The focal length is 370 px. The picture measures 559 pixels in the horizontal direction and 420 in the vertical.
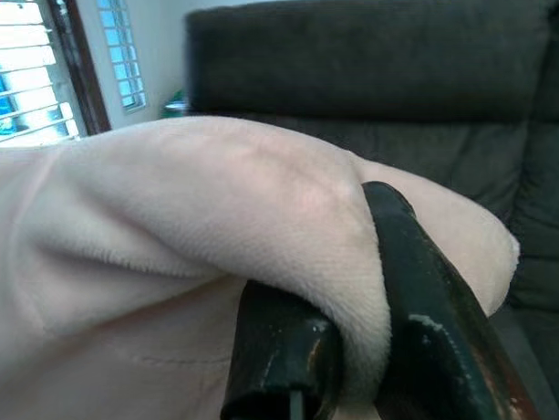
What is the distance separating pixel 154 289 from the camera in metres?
0.072

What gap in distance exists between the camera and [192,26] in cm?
80.5

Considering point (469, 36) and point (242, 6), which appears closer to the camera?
point (469, 36)

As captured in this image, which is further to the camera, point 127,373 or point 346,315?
point 127,373

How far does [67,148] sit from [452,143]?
2.268 ft

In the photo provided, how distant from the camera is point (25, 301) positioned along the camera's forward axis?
83mm

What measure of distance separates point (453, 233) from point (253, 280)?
5.8 centimetres

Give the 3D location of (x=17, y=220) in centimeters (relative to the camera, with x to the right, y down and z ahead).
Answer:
(-6.5, 0.3, 8.9)

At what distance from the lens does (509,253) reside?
99 millimetres

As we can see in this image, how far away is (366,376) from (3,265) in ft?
0.283

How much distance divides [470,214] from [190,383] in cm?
8.2

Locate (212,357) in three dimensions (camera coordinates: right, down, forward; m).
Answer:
(-0.016, 0.035, 0.086)

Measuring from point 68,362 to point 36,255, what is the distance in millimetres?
28

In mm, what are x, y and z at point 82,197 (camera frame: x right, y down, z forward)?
(-42, -3, 77)

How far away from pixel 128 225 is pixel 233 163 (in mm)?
24

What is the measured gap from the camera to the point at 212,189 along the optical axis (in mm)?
60

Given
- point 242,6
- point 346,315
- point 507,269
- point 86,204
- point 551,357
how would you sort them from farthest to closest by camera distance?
1. point 242,6
2. point 551,357
3. point 507,269
4. point 86,204
5. point 346,315

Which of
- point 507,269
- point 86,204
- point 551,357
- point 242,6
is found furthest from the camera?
point 242,6

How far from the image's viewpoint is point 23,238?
0.278 ft

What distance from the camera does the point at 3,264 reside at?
3.43 inches

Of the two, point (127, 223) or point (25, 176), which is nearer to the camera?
point (127, 223)

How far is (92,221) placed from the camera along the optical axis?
0.072m

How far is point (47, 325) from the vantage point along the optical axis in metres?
0.083
